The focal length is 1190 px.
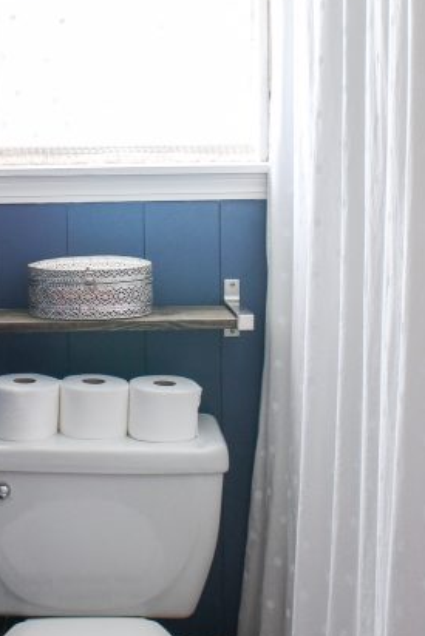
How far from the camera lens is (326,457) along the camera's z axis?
2061mm

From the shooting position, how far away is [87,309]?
2.37 meters

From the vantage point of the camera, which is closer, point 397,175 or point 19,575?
point 397,175

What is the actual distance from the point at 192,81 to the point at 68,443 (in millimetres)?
851

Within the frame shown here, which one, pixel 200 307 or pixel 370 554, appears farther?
pixel 200 307

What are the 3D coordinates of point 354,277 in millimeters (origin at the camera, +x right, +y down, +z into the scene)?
(219, -65, 1857)

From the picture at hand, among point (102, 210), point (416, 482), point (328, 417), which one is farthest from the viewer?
point (102, 210)

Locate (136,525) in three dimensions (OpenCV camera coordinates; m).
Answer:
(-0.15, 0.39, 2.36)

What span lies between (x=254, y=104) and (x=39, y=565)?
3.52 feet

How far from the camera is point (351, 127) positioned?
72.6 inches

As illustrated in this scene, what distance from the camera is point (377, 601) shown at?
1.70m

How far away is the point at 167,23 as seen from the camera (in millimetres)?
2596

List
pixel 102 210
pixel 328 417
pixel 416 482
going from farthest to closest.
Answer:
pixel 102 210 → pixel 328 417 → pixel 416 482

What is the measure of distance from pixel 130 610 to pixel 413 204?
1.21 m

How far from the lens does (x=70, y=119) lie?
2.60 m

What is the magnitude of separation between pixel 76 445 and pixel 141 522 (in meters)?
0.19

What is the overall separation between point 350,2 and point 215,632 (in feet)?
4.83

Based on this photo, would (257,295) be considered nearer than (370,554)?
No

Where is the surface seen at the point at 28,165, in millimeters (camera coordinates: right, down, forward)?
(-397, -327, 2532)

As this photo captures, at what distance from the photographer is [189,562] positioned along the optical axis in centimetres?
239

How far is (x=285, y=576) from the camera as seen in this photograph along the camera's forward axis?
97.3 inches

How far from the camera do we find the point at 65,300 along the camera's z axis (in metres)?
2.36

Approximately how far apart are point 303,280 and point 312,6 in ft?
1.65
